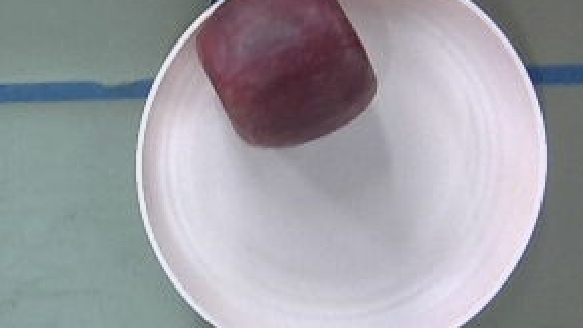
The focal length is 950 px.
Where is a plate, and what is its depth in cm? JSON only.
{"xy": [361, 254], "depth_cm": 48.1}
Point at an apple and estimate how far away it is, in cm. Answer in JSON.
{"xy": [286, 53], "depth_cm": 39.5}
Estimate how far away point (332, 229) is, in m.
0.48
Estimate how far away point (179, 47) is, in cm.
44.3
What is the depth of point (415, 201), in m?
0.48
